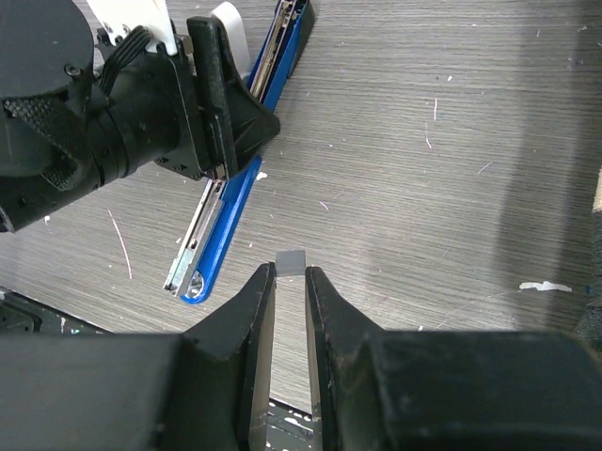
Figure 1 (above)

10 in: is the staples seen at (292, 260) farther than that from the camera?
no
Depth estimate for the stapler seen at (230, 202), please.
about 12.9 in
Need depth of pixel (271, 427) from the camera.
about 12.8 in
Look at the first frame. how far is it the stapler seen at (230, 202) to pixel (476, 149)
about 8.0 in
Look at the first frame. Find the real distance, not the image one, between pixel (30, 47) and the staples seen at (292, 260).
about 4.7 in
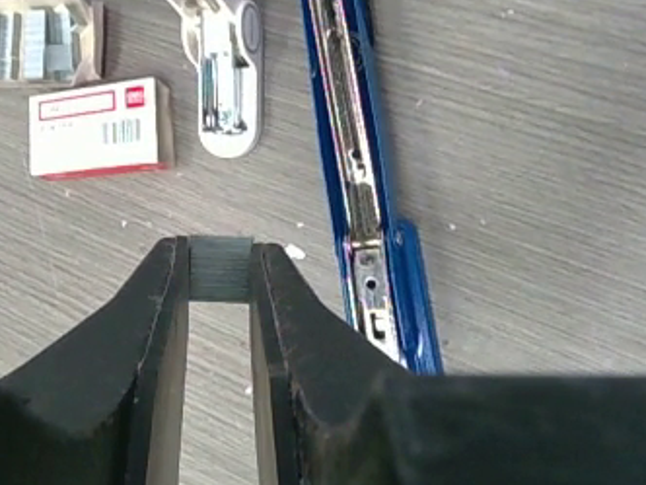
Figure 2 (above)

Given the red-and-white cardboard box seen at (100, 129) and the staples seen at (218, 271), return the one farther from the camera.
the red-and-white cardboard box
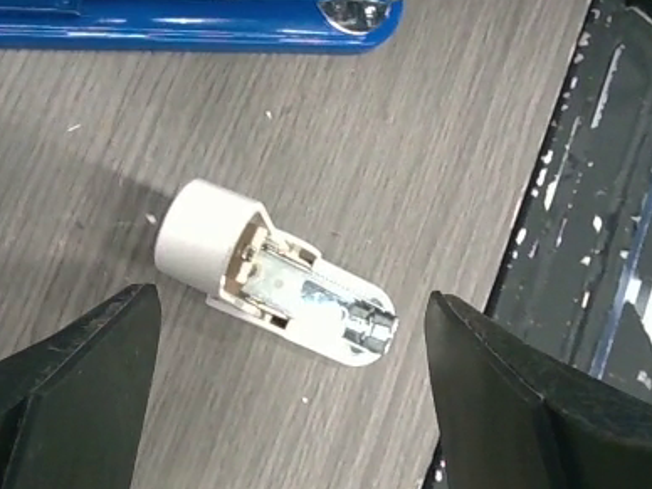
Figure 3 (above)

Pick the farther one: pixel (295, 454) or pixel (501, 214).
pixel (501, 214)
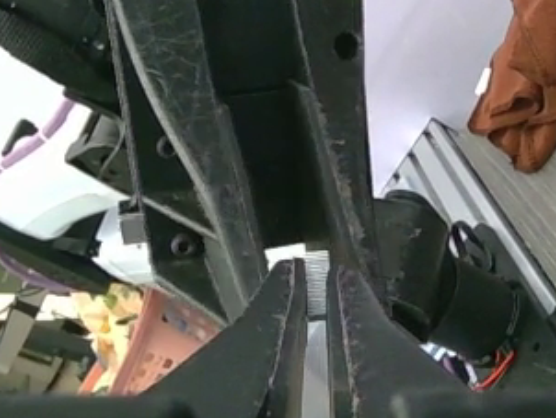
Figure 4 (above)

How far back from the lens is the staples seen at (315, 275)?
about 5.5 in
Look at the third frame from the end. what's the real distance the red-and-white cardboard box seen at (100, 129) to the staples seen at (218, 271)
about 8.3 in
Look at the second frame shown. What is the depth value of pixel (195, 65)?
about 12.7 in
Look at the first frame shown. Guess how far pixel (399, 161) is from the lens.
about 11.5 in
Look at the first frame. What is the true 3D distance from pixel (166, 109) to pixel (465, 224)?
about 8.7 in
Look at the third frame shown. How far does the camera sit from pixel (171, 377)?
about 7.7 in
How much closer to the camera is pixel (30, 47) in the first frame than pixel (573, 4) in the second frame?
6.7 in
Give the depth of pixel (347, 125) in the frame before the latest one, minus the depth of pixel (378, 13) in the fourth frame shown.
-19.4 in
